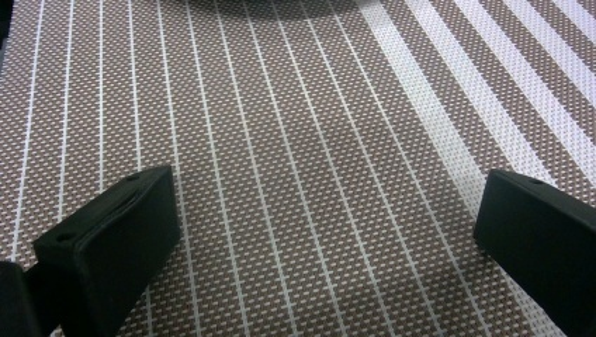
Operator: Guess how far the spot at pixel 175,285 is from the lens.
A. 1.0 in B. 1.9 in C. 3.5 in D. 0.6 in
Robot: C
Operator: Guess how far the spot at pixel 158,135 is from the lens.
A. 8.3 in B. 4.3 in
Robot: B
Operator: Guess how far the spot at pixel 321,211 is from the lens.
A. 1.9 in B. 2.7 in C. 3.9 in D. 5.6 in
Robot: C
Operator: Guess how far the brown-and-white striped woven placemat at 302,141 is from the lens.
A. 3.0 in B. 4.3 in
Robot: B
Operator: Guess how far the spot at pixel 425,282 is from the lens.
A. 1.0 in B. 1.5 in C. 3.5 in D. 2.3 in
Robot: C
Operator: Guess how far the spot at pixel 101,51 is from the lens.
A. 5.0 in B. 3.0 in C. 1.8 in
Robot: A
